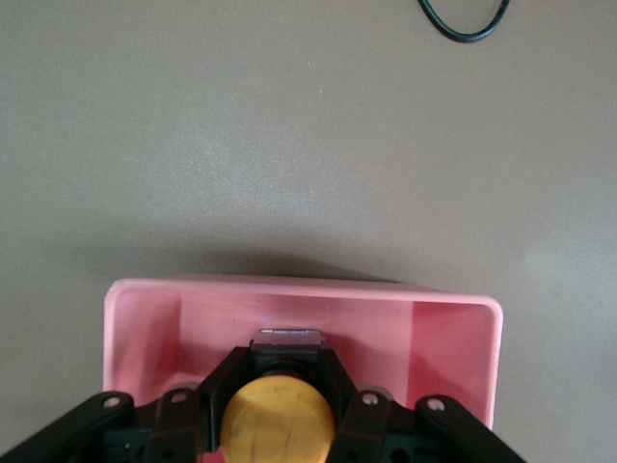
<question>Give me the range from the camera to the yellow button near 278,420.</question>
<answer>I'd estimate 0.124 meters.</answer>
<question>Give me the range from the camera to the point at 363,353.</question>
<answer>I'd estimate 0.207 meters.</answer>
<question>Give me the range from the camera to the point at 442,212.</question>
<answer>I'd estimate 0.211 meters.</answer>
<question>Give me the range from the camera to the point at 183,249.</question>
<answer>I'd estimate 0.198 meters.</answer>
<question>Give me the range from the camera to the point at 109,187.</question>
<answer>I'd estimate 0.193 meters.</answer>
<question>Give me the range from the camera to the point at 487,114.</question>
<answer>I'd estimate 0.211 meters.</answer>
